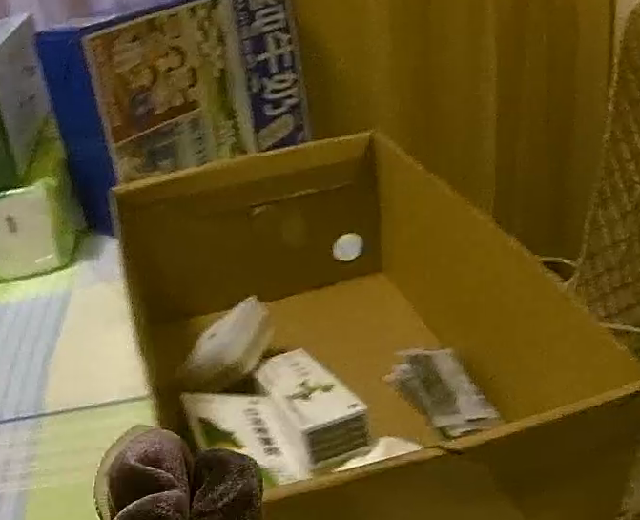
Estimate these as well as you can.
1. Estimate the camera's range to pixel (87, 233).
29.3 in
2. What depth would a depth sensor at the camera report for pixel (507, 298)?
16.2 in
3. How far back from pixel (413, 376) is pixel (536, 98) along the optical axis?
19.8 in
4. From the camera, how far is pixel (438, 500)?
10.8 in
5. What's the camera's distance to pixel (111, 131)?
25.6 in
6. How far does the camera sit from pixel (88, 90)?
24.8 in
